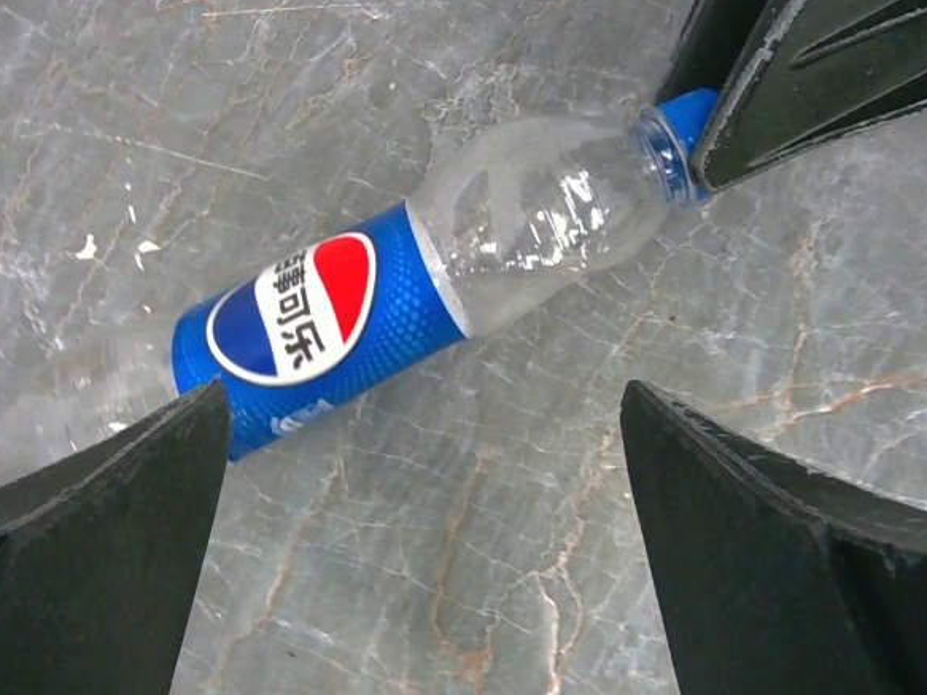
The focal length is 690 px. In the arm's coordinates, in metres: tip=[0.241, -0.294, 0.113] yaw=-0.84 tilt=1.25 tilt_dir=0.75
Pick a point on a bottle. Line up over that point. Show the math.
Bottle: at (549, 201)
Spot straight below the gripper: (448, 469)
Error right in the image: about 0.032 m
Error up in the image: about 0.058 m
Image right, in the arm's axes = (cos(yaw), sin(yaw)) = (cos(-0.84), sin(-0.84)) = (0.667, -0.745)
Image up, in the arm's axes = (-sin(yaw), cos(yaw)) = (0.745, 0.667)
Move = error right * image right + error up * image up = 0.032 * (0.667, -0.745) + 0.058 * (0.745, 0.667) = (0.065, 0.015) m
Goal = tip + move = (0.241, -0.294) + (0.065, 0.015) = (0.306, -0.279) m
Distance to move = sqrt(0.065^2 + 0.015^2) = 0.067 m
Lined up before moving (within 0.02 m)? 0.067 >= 0.02, so no
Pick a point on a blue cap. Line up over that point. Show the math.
Blue cap: at (689, 110)
Spot straight below the gripper: (448, 469)
Error right in the image: about 0.071 m
Error up in the image: about 0.083 m
Image right, in the arm's axes = (cos(yaw), sin(yaw)) = (cos(-0.84), sin(-0.84)) = (0.667, -0.745)
Image up, in the arm's axes = (-sin(yaw), cos(yaw)) = (0.745, 0.667)
Move = error right * image right + error up * image up = 0.071 * (0.667, -0.745) + 0.083 * (0.745, 0.667) = (0.109, 0.002) m
Goal = tip + move = (0.241, -0.294) + (0.109, 0.002) = (0.350, -0.292) m
Distance to move = sqrt(0.109^2 + 0.002^2) = 0.109 m
Lined up before moving (within 0.02 m)? 0.109 >= 0.02, so no
